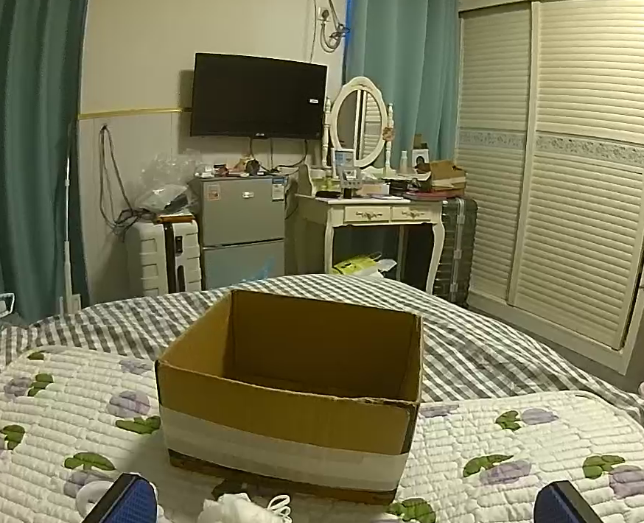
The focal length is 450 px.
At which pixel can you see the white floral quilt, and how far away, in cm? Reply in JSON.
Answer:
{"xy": [495, 516], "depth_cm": 29.9}

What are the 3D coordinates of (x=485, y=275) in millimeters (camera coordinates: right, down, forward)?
(1029, 63, 2750)

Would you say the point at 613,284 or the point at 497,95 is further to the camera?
the point at 497,95

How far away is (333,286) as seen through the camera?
82.3cm

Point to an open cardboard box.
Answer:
(292, 390)

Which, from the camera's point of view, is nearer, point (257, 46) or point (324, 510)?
point (324, 510)

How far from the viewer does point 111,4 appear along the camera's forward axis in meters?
1.831

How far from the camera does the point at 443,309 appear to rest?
0.741 m

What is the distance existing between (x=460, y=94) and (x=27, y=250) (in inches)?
107.13

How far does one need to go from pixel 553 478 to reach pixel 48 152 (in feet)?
7.600

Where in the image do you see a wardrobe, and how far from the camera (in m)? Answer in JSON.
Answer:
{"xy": [561, 163], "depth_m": 2.208}

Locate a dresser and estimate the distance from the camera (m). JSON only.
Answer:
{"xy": [369, 215], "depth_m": 2.278}

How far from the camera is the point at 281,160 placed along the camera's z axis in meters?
2.427

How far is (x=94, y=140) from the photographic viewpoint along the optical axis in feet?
6.407

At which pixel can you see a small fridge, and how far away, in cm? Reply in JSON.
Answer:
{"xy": [242, 229], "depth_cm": 202.8}

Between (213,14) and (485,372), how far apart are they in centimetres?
225.0

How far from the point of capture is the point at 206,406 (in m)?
0.343

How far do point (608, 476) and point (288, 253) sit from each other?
212.8 centimetres

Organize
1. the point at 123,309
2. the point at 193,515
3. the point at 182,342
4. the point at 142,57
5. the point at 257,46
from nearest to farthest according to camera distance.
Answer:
the point at 193,515 < the point at 182,342 < the point at 123,309 < the point at 142,57 < the point at 257,46

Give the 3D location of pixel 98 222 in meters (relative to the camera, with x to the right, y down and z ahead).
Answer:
(-1.082, -0.230, 2.033)

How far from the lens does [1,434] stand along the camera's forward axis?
37.2cm

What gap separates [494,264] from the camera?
8.817 feet
